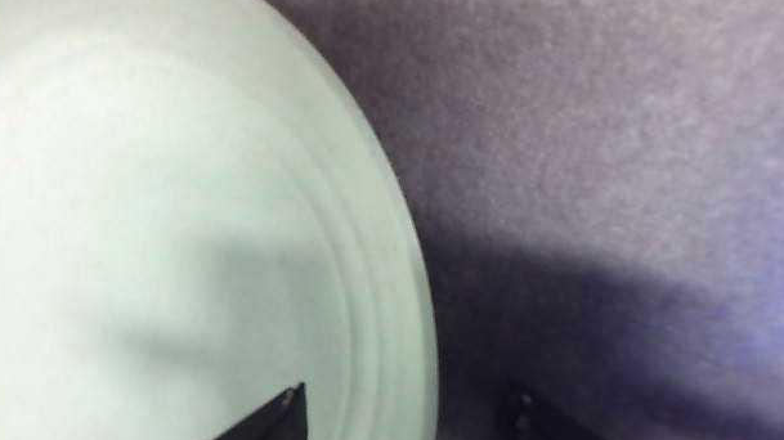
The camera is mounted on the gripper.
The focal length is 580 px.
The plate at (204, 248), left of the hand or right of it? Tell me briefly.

Measured against the claw, the plate lies left.

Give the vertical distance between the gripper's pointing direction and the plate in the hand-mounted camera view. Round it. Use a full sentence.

Seen from the wrist camera, the plate sits off the gripper axis vertically, at 1 inch up.

